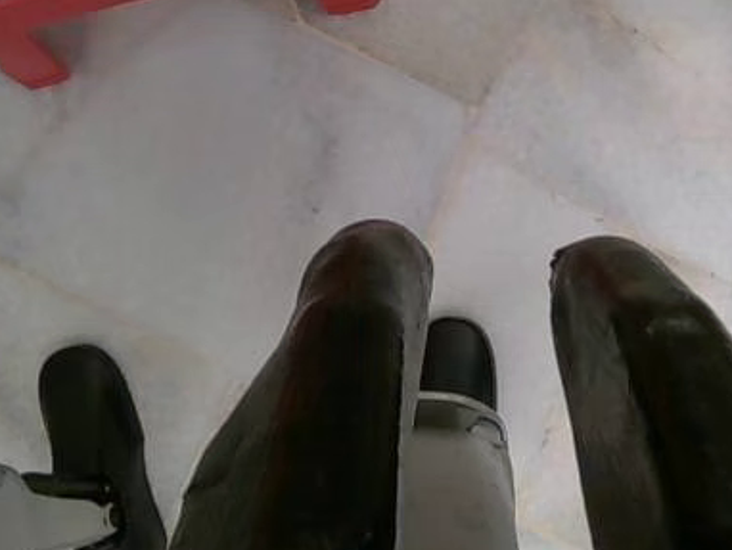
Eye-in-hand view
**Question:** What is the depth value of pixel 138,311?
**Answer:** 27 inches

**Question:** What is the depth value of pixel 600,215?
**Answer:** 25 inches

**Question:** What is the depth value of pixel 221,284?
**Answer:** 26 inches

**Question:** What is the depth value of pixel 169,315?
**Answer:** 26 inches

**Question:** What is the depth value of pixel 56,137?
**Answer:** 27 inches

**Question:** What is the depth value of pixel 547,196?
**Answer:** 25 inches

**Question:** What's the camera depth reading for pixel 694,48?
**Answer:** 24 inches

